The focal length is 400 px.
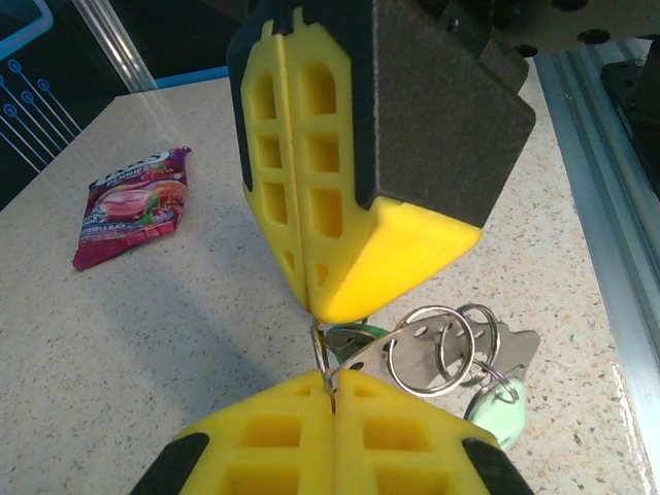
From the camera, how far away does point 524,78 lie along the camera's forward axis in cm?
9.6

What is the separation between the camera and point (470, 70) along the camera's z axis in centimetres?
7.5

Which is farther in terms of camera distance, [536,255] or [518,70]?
[536,255]

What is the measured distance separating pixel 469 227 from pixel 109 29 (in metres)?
0.837

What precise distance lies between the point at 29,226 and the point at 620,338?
63.0cm

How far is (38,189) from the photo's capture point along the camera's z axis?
0.572 meters

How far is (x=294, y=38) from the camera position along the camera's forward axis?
0.077m

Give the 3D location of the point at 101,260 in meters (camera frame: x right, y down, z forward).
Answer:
(-0.238, 0.014, 0.415)

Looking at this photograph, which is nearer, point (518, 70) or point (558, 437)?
point (518, 70)

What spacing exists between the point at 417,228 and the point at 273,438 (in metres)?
0.047

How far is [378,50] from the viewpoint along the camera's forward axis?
6.1 centimetres

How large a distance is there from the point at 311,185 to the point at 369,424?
4.7 cm

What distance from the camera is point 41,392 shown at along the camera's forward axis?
0.325 m

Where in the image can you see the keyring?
(322, 356)

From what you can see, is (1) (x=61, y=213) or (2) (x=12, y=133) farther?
(2) (x=12, y=133)

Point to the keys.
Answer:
(444,349)

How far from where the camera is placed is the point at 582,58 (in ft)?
1.496

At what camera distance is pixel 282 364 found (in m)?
0.288

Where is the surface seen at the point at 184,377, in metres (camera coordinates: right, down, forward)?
(-0.110, 0.099, 0.301)
